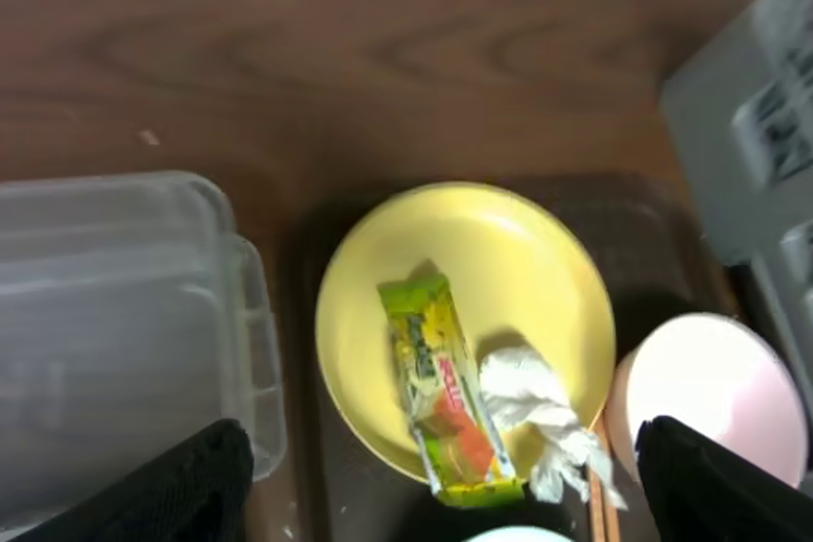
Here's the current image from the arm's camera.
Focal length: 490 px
Need to know how long the snack wrapper is before moving on. (in inches)
5.2
Is the breadth of the snack wrapper smaller than 1 inch?
no
